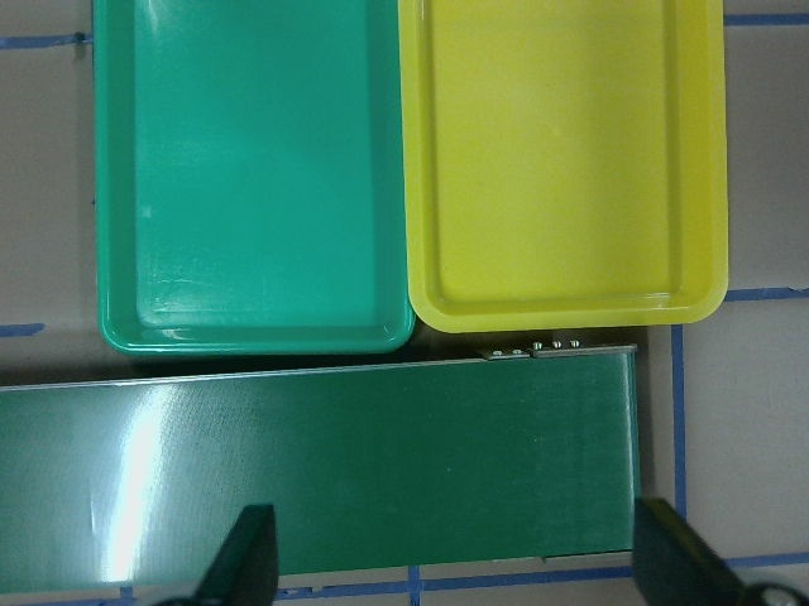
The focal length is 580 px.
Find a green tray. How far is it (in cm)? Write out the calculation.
Pixel: (250, 202)
Opposite edges: (98, 178), (401, 173)
Apparent size = √((401 − 98)² + (178 − 173)²) = 303 px
Actual size ≈ 24.4 cm
Distance from the camera = focal length × actual size ÷ apparent size = 580 × 24.4 ÷ 303 = 46.7 cm
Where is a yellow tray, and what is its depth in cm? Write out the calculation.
Pixel: (565, 173)
Opposite edges: (406, 166), (725, 157)
Apparent size = √((725 − 406)² + (166 − 157)²) = 319 px
Actual size ≈ 26.3 cm
Distance from the camera = focal length × actual size ÷ apparent size = 580 × 26.3 ÷ 319 = 47.8 cm
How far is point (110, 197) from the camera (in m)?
0.469
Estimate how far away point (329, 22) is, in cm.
49.1
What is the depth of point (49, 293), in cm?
49.1
